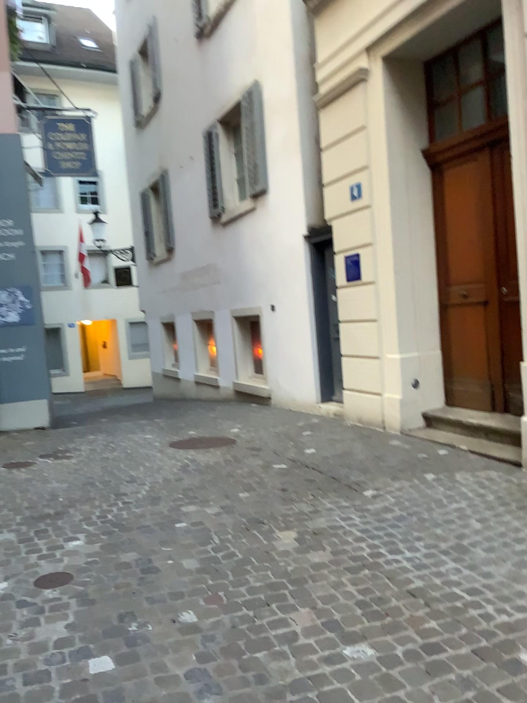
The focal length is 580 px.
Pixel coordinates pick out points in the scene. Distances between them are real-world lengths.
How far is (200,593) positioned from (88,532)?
103 cm

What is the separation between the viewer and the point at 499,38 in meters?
4.25

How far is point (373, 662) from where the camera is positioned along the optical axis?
7.00ft

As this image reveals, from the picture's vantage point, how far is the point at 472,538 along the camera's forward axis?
323cm

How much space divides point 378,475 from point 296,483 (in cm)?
64

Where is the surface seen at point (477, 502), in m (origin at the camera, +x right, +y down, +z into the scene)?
(1.39, 1.02, 3.76)

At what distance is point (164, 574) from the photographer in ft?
9.37

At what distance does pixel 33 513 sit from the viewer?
373cm

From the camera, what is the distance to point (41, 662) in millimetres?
2164

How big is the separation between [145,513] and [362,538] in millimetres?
1378

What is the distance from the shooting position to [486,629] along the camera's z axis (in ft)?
7.67

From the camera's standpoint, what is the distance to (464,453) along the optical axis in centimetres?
481

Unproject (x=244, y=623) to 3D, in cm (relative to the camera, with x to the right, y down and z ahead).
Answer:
(-7, 115, 240)

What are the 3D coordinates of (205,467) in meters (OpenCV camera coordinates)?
(-0.47, 1.03, 4.88)

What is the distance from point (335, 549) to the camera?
10.3ft

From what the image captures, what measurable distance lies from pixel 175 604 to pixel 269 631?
0.46 meters
